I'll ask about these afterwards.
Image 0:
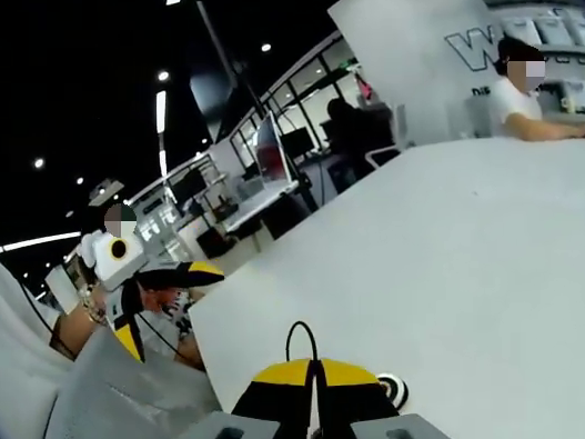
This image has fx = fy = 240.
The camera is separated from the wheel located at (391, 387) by 14.8 centimetres.
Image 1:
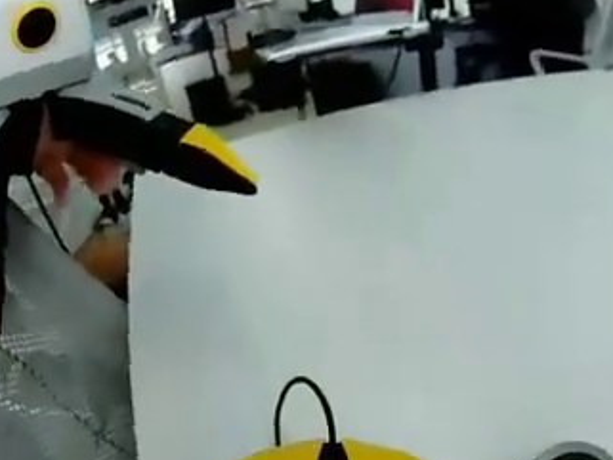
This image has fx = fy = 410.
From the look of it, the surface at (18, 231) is 21.2 centimetres from the camera.
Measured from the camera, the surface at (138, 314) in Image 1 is 24.9 centimetres away.
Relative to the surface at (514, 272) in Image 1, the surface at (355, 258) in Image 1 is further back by 4.1 centimetres.
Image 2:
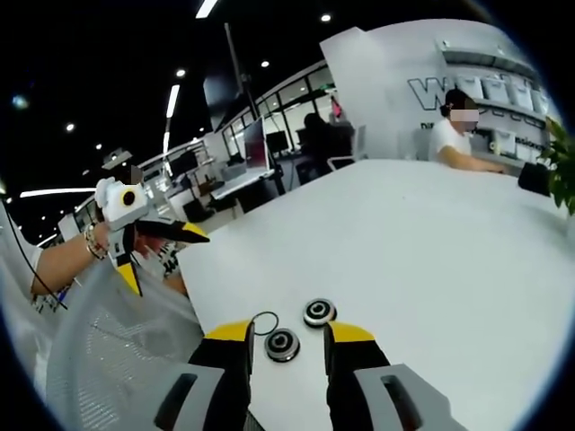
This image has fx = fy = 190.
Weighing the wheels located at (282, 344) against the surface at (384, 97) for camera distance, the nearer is the wheels located at (282, 344).
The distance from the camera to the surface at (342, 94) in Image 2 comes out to 196.6 centimetres.
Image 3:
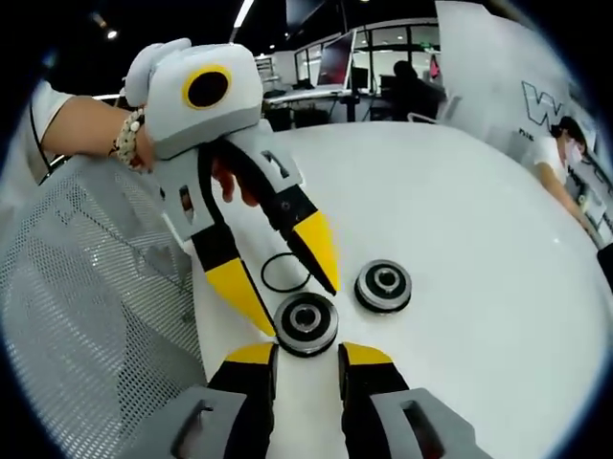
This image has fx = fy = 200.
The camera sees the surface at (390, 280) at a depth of 13.8 centimetres.
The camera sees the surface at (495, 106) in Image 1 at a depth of 53.0 centimetres.
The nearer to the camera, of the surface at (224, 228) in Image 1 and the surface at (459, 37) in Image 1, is the surface at (224, 228) in Image 1.
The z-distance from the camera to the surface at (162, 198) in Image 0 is 491.8 centimetres.
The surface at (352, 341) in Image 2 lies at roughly 7.3 centimetres from the camera.
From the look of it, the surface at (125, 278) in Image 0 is 24.5 centimetres from the camera.
